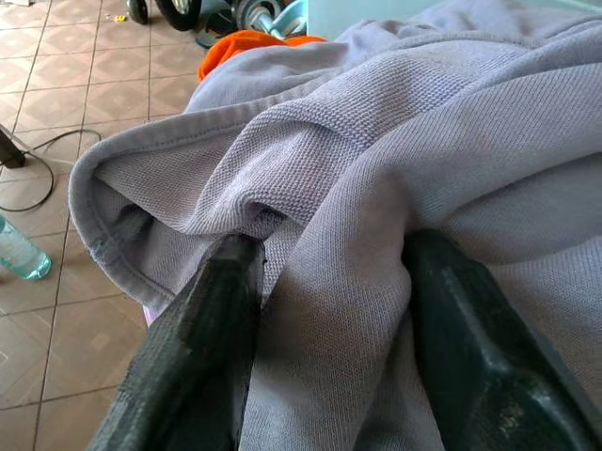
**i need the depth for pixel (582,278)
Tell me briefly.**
About 9 centimeters.

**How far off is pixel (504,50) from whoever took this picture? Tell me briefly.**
Pixel (504,50) sits about 10 centimeters away.

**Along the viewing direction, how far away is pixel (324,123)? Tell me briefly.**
Close to 9 centimeters.

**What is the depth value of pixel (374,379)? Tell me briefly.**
Approximately 8 centimeters.

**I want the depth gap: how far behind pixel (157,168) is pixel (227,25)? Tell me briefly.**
108 centimeters more distance.

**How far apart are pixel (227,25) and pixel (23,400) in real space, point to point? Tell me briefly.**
Somewhere around 110 centimeters.

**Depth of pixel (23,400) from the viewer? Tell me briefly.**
It's 67 centimeters away.

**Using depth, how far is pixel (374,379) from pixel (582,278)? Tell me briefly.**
roughly 5 centimeters

